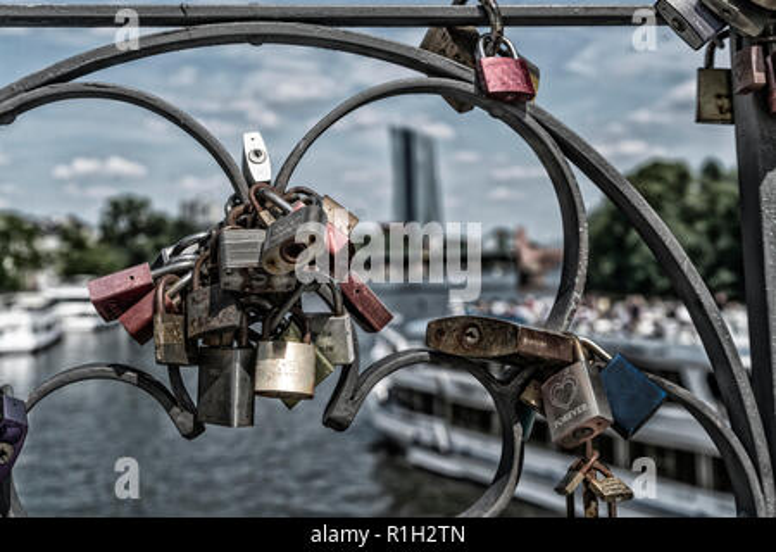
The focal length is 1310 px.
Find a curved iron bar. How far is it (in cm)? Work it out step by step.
Position in the image: (533, 140)
Opposite edges: (361, 92), (585, 237)
Size in the image = √((585 - 361)² + (237 - 92)²) = 267 px
Real size ≈ 14.8 cm
Depth = focal length · real size / size in the image = 1310 · 14.8 / 267 = 72.6 cm
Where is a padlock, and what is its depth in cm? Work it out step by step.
Position in the image: (499, 340)
Opposite edges: (426, 330), (573, 351)
Size in the image = √((573 - 426)² + (351 - 330)²) = 148 px
Real size ≈ 8.1 cm
Depth = focal length · real size / size in the image = 1310 · 8.1 / 148 = 71.7 cm
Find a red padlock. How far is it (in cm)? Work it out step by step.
Position in the image: (504, 75)
Opposite edges: (478, 43), (526, 100)
Size in the image = √((526 - 478)² + (100 - 43)²) = 75 px
Real size ≈ 4.1 cm
Depth = focal length · real size / size in the image = 1310 · 4.1 / 75 = 71.6 cm
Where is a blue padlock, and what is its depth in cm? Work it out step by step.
Position in the image: (630, 395)
Opposite edges: (618, 354), (640, 426)
Size in the image = √((640 - 618)² + (426 - 354)²) = 75 px
Real size ≈ 4.2 cm
Depth = focal length · real size / size in the image = 1310 · 4.2 / 75 = 73.4 cm
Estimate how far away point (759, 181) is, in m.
0.75
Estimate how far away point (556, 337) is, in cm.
71.4
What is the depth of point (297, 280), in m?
0.68
